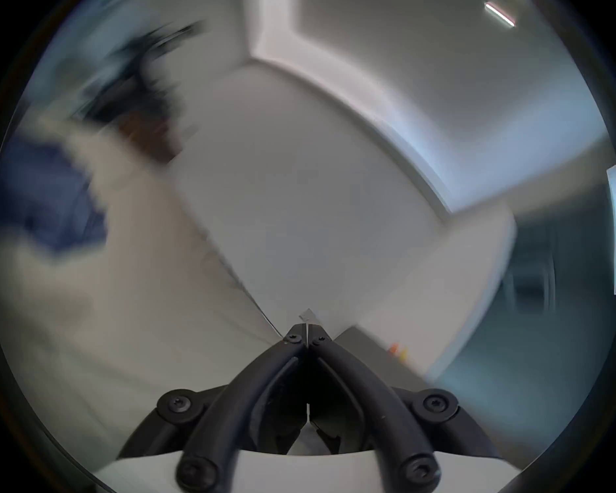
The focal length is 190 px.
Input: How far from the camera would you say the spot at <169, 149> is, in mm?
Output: 1387 millimetres.
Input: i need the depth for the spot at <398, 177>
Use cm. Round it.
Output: 169 centimetres.
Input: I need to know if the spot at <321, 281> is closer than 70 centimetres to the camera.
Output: Nope.
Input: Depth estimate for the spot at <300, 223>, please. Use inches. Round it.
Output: 58 inches.
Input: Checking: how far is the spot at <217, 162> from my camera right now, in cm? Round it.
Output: 152 centimetres.
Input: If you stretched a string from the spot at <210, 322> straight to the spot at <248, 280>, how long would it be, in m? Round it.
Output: 0.75 metres.
